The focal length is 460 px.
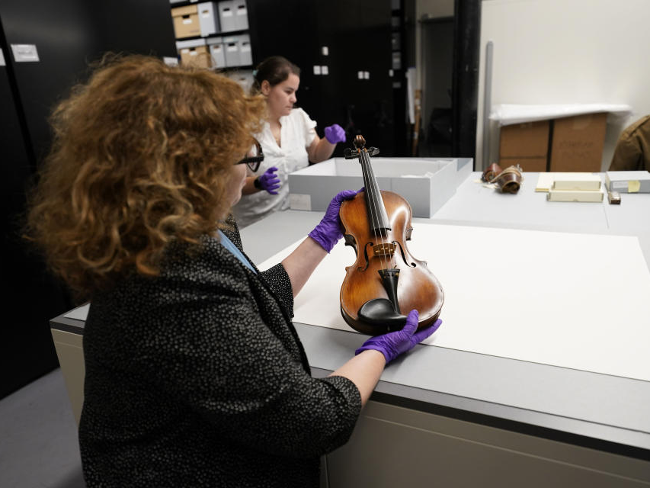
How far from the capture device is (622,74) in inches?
142

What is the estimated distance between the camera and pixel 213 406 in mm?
592

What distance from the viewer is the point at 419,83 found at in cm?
618

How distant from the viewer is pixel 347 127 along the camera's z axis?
176 inches

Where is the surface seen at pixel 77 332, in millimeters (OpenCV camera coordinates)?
(-591, 210, 1107)

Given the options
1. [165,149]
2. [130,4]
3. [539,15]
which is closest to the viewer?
[165,149]

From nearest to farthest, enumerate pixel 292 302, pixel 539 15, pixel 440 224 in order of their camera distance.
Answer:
pixel 292 302, pixel 440 224, pixel 539 15

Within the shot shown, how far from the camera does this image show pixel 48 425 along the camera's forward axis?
6.37ft

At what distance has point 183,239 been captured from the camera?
62 cm

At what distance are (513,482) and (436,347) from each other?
26cm

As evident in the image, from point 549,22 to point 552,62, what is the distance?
31 centimetres

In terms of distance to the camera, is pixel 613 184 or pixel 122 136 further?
pixel 613 184

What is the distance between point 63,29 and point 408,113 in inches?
172

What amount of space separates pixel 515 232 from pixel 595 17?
10.1 feet

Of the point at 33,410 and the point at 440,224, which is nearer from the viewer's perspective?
the point at 440,224

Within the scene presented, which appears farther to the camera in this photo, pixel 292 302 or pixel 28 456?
pixel 28 456

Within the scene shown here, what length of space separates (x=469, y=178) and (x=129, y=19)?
2028 millimetres

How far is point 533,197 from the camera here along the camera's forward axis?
80.9 inches

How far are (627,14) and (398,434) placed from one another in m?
4.06

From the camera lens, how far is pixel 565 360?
2.71ft

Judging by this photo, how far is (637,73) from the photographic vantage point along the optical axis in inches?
141

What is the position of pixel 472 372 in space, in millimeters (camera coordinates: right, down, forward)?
(268, 233, 822)

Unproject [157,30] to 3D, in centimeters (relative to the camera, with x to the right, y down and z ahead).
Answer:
(-95, -121, 260)
